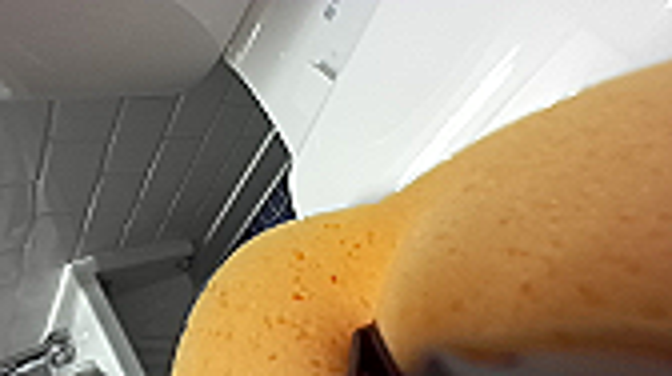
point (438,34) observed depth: 16.7 centimeters
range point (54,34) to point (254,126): 49.1 centimeters
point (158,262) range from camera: 82.0 centimeters
